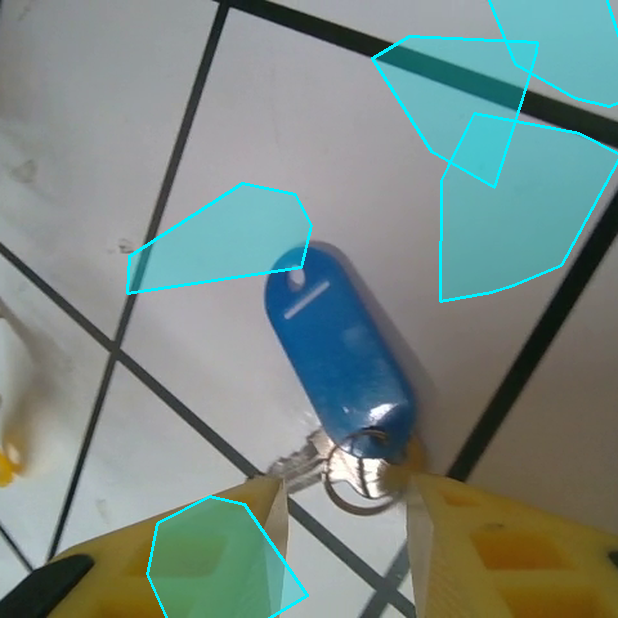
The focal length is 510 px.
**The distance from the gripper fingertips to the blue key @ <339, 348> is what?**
About 31 millimetres.

